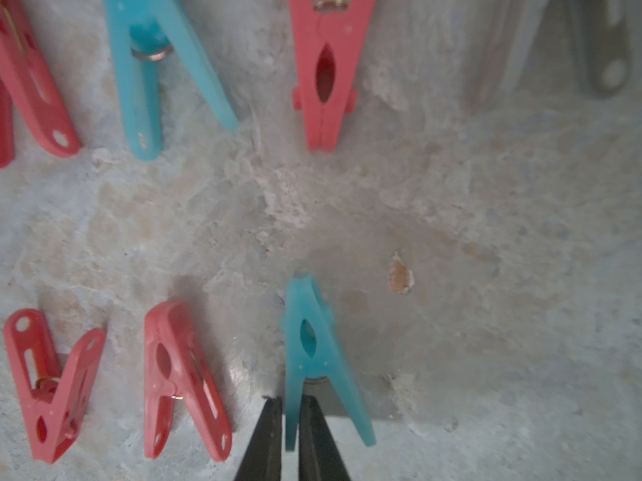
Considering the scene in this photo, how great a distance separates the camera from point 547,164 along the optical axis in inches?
3.25

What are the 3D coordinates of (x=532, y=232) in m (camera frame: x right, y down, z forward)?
(0.060, -0.002, 0.086)

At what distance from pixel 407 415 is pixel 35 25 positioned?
16.8cm

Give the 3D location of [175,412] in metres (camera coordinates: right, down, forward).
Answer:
(-0.057, 0.063, 0.097)

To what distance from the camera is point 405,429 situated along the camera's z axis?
0.317ft

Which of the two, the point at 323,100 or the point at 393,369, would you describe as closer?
the point at 323,100

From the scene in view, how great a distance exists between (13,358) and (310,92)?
12.8 centimetres

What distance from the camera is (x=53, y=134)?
0.238 feet

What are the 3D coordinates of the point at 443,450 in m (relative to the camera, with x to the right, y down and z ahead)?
(0.043, 0.070, 0.098)

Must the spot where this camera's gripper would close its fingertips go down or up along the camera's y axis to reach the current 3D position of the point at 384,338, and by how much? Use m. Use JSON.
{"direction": "up", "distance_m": 0.025}

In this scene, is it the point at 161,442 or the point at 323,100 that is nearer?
the point at 323,100

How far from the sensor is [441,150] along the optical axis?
82 millimetres

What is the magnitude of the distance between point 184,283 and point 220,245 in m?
0.019

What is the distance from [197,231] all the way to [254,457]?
62 millimetres

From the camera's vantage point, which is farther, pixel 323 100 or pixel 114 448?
pixel 114 448

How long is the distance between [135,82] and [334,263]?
7.3 cm

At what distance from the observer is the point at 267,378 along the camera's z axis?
0.309 feet

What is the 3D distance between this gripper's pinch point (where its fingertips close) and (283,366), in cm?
1.4

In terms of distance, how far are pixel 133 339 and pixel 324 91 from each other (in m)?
0.101

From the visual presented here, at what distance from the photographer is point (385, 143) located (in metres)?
0.081

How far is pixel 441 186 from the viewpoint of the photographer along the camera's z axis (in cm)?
8.3

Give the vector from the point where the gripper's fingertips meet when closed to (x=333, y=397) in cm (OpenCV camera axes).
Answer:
(1.5, -0.3, 0.3)

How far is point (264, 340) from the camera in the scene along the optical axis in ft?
0.301

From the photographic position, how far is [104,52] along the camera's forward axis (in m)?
0.077

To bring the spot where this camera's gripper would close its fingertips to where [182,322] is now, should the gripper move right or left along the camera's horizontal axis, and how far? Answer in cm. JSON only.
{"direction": "left", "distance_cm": 3.6}
